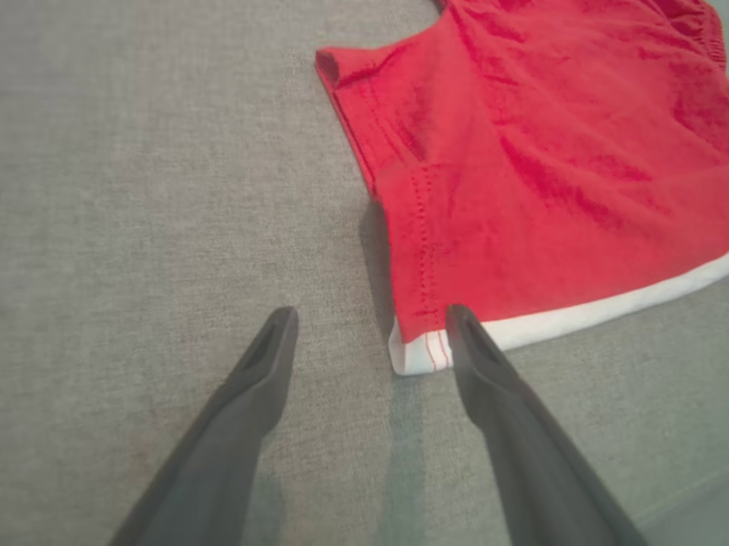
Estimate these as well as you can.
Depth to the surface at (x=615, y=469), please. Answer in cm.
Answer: 14.4
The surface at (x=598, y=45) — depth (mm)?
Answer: 224
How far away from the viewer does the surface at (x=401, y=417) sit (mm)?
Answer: 125
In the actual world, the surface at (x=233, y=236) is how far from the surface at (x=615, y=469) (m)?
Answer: 0.176
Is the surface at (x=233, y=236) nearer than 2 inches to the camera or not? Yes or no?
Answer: No
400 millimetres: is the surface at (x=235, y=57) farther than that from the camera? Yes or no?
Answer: No
